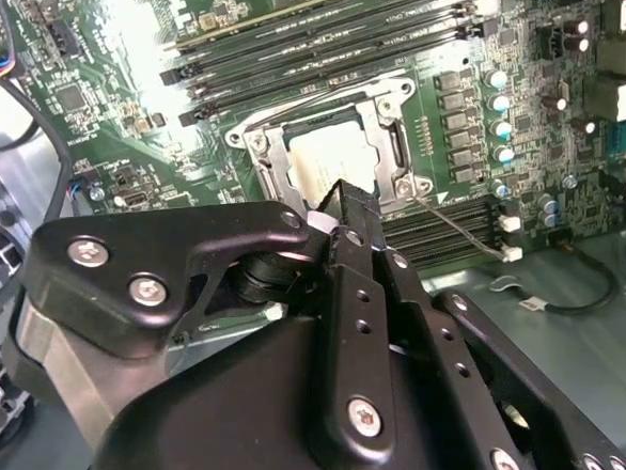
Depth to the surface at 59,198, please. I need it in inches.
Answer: 8.4 in
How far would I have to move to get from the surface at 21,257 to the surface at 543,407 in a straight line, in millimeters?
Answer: 297 mm
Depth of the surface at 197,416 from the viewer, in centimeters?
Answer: 6.1 cm
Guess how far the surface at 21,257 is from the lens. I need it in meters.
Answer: 0.271 m
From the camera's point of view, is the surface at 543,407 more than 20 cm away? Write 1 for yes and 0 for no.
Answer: 0
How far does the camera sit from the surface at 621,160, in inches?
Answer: 9.2 in
